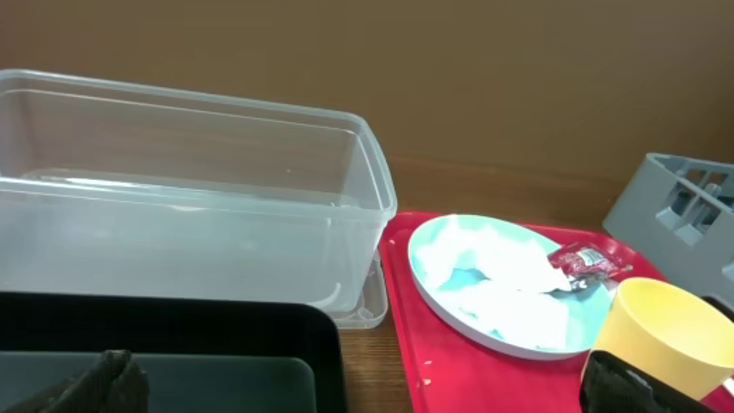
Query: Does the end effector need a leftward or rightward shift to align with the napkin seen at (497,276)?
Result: Hmm, right.
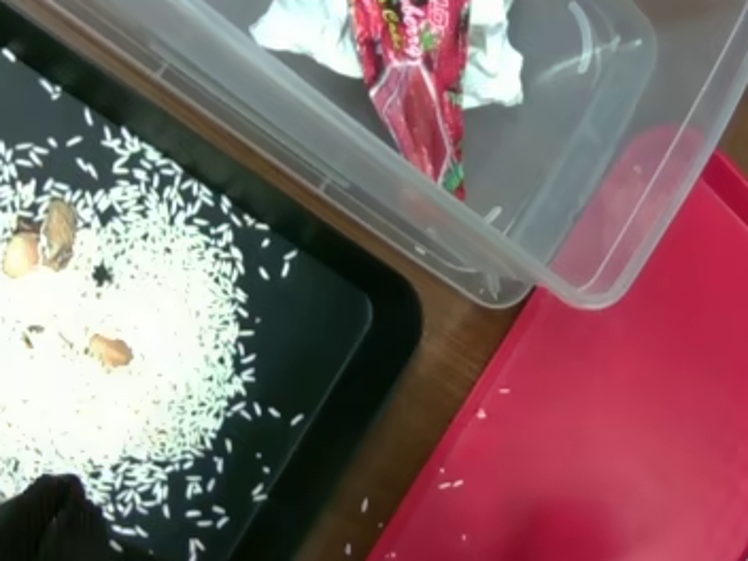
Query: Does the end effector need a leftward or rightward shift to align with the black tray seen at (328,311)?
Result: Hmm, left.
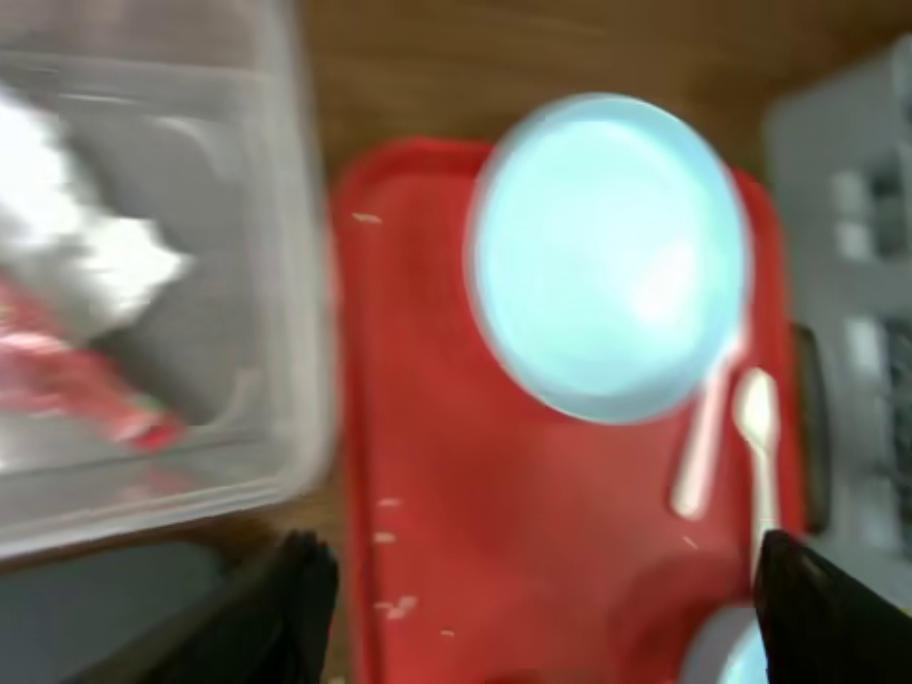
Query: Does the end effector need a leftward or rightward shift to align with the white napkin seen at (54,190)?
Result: Hmm, left.
